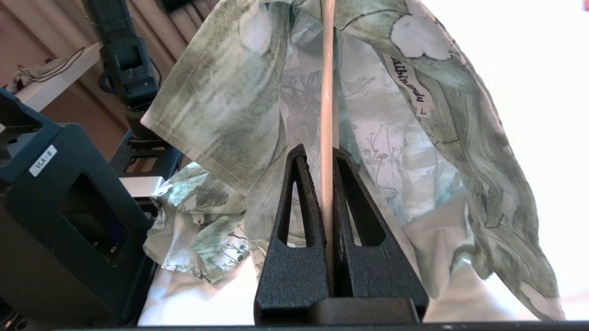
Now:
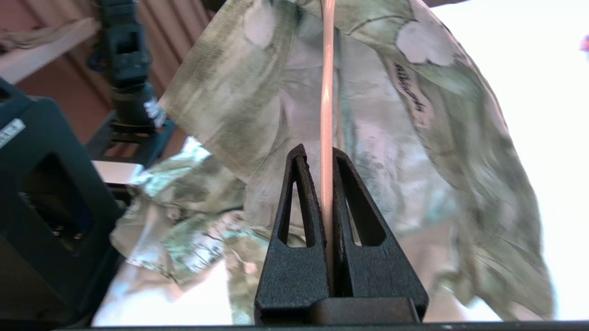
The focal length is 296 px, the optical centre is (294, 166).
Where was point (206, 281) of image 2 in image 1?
[237, 278]
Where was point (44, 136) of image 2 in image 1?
[74, 159]
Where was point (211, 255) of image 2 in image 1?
[239, 253]
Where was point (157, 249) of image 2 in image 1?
[188, 253]
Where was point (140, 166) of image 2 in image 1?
[161, 178]
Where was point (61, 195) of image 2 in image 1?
[95, 212]
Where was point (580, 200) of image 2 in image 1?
out of view
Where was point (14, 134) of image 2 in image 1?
[49, 159]
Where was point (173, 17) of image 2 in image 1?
[173, 32]
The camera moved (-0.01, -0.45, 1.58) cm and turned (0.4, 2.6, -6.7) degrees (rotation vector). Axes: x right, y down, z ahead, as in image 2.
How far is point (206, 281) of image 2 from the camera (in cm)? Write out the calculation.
In image 1: (237, 278)
Lens distortion: small
Without the rotation = (237, 278) rotated by (-0.4, -2.6, 6.7) degrees = (210, 273)
Shift in y = 273 − 281 = -8 px, too small to triangulate
Depth by eye ≈ 37.3 cm
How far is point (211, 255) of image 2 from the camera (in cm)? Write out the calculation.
In image 1: (239, 253)
Lens distortion: small
Without the rotation = (239, 253) rotated by (-0.4, -2.6, 6.7) degrees = (215, 248)
Shift in y = 248 − 255 = -7 px, too small to triangulate
Depth by eye ≈ 37.8 cm
